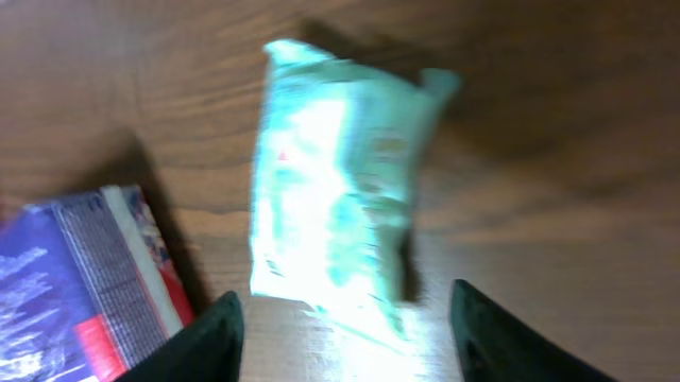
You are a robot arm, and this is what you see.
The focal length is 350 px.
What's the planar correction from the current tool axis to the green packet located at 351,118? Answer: 0.2 in to the right; 1.7 in up.
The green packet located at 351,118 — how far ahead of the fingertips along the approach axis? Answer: 1.8 in.
